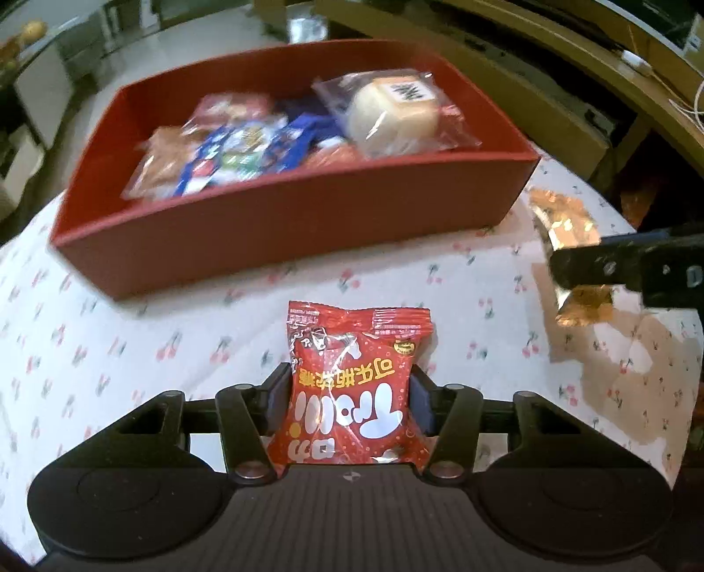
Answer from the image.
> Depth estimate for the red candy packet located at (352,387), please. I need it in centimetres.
14.1 cm
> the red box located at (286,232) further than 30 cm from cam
no
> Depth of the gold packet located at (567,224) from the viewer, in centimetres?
15.0 cm
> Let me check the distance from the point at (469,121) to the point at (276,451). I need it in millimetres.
256 mm
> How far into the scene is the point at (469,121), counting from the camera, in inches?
8.6 in
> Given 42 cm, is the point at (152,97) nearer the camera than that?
yes
